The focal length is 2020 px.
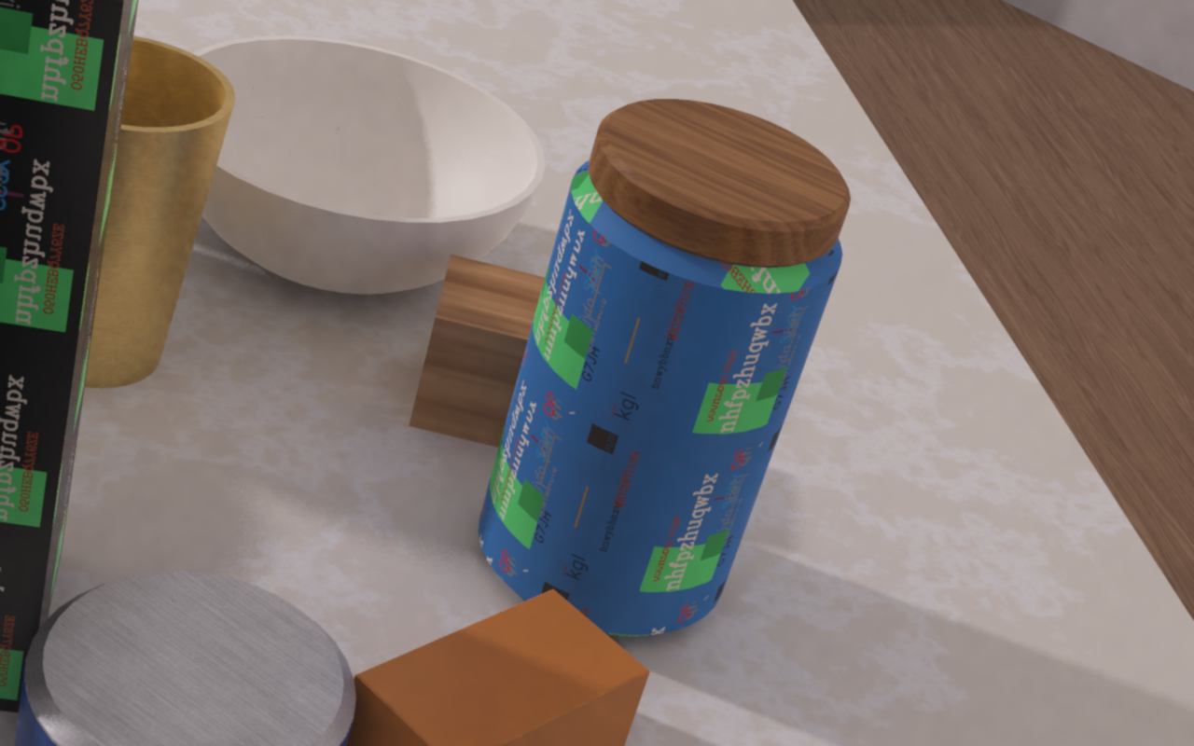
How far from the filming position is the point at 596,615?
620mm

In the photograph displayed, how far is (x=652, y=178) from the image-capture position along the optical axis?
0.559m

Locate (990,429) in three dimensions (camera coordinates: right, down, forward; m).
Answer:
(0.155, 0.022, 0.799)

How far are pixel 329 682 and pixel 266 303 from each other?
24.4 centimetres

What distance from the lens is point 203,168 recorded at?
0.640 meters

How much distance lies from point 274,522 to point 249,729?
0.448 ft

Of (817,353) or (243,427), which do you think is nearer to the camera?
(243,427)

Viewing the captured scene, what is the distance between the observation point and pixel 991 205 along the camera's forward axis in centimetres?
251.2

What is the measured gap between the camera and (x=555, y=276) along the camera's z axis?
59.1 cm

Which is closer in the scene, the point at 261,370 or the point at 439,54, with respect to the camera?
the point at 261,370

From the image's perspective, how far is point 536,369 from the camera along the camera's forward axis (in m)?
0.603

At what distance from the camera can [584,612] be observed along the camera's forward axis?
2.033 ft

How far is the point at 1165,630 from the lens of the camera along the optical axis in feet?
2.332

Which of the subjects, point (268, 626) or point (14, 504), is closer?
point (14, 504)

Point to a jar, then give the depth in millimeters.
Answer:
(662, 362), 572 millimeters

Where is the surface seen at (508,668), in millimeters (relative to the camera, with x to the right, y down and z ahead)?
(-24, 82, 558)

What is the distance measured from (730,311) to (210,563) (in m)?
0.179

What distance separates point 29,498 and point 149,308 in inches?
6.61
